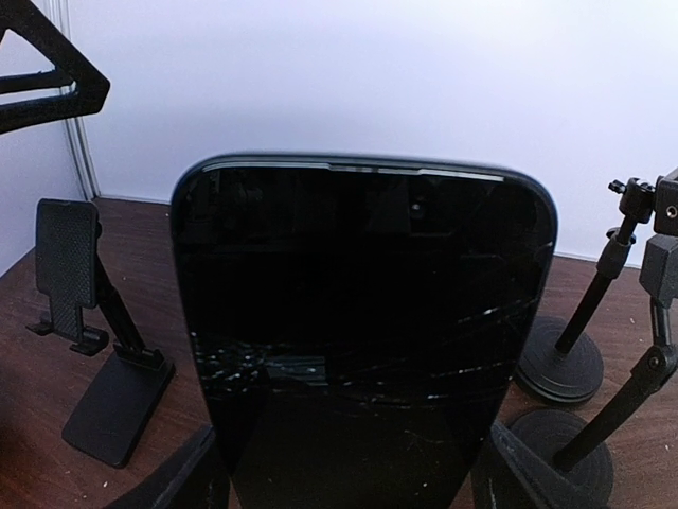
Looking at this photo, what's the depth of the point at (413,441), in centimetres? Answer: 7.4
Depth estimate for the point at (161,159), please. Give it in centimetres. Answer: 54.7
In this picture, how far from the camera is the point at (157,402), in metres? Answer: 0.259
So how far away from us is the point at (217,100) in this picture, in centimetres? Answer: 47.7
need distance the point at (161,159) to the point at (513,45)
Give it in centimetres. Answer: 56.5
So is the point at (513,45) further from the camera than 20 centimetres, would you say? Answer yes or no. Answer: yes
